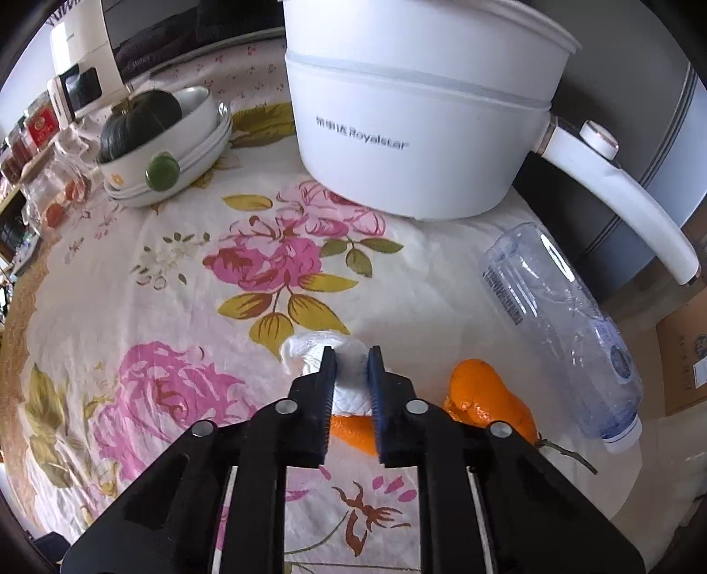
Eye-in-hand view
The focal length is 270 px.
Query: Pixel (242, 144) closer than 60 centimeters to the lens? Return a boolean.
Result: True
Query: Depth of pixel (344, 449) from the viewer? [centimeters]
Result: 12.9 centimeters
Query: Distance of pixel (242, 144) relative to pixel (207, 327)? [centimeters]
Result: 22.6 centimeters
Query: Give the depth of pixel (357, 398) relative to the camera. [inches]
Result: 4.6 inches
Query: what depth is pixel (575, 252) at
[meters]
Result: 0.284 meters
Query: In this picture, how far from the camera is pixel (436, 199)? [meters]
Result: 0.179 meters
